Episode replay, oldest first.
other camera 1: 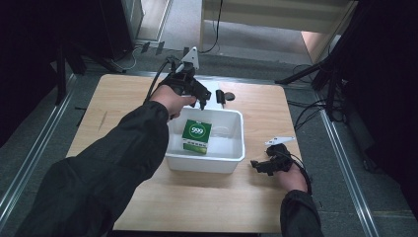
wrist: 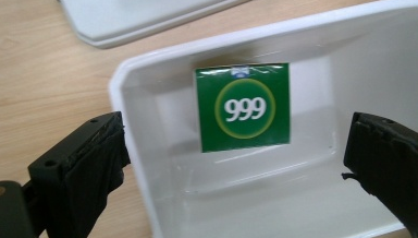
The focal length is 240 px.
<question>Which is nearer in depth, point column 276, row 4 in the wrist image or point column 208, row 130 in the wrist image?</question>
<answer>Point column 208, row 130 in the wrist image</answer>
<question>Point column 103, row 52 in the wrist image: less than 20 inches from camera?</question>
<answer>Yes</answer>
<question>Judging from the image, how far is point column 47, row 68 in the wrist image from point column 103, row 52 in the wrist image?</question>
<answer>2.5 inches</answer>
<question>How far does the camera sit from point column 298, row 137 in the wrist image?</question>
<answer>11.9 inches</answer>
